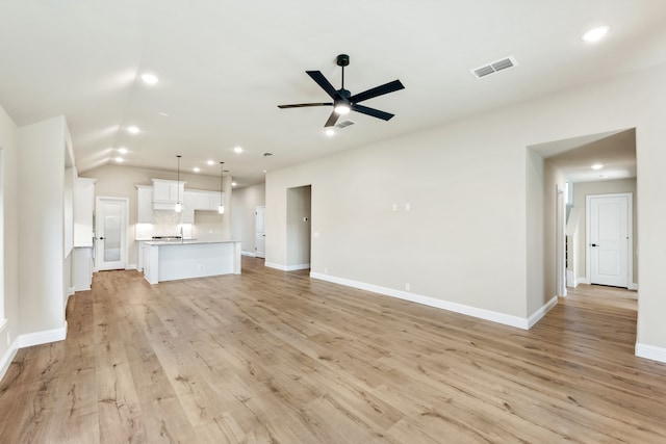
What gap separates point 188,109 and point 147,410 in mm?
3621

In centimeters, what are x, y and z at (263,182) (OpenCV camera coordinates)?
(-263, -150, 1123)

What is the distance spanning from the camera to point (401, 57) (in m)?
2.84

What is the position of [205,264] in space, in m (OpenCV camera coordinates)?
(-3.17, 1.06, 7.35)

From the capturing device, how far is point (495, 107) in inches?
158

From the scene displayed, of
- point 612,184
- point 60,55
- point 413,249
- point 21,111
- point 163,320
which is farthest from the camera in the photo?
point 612,184

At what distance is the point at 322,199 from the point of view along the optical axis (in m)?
7.09

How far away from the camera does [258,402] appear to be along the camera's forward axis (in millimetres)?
2244

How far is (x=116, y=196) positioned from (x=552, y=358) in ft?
33.1

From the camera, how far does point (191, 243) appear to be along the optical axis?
7.08m

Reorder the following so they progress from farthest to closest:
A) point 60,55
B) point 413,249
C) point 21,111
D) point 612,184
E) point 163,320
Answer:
point 612,184, point 413,249, point 163,320, point 21,111, point 60,55

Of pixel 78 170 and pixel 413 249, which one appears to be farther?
pixel 78 170

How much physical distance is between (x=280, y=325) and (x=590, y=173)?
649 centimetres

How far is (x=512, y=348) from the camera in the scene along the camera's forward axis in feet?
10.6

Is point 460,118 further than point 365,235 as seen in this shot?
No

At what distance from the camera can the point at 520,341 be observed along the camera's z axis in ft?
11.3

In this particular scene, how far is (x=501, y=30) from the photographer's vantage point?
2443mm

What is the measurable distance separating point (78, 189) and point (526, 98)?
8.94 m

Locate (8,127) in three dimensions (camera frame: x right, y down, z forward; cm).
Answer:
(-320, -93, 291)

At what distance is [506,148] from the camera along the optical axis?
4.00m

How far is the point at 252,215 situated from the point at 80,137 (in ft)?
24.0

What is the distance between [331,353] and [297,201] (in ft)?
19.5
